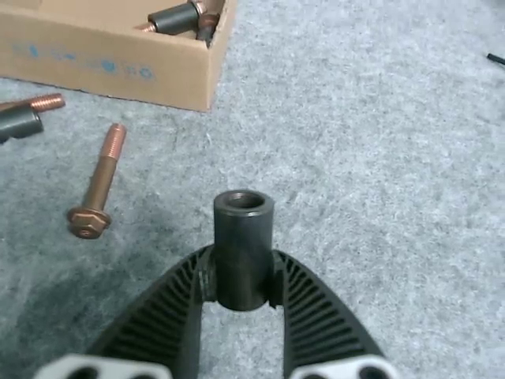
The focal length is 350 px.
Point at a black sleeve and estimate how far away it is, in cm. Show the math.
Pixel: (242, 236)
Edge pixels: (244, 189), (244, 310)
Apparent size = 310 − 189 = 121 px
True size ≈ 4.1 cm
Distance from the camera = focal length × true size / apparent size = 350 × 4.1 / 121 = 11.9 cm
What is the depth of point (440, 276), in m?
0.192
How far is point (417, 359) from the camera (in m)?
0.168
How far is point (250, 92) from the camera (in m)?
0.254
